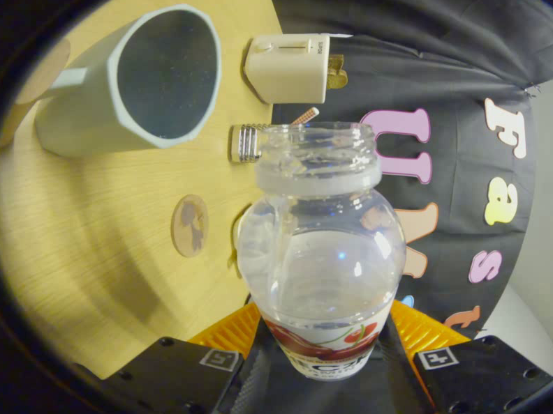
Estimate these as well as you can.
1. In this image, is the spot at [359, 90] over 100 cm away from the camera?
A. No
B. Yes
A.
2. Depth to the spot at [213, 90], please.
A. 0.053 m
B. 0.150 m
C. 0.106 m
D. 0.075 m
C.
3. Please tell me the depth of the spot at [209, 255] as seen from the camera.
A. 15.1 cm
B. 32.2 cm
B.
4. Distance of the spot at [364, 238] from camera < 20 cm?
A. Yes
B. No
A.
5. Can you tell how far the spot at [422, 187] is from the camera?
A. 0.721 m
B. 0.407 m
A.
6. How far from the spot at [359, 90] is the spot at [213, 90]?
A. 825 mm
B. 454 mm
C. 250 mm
A.
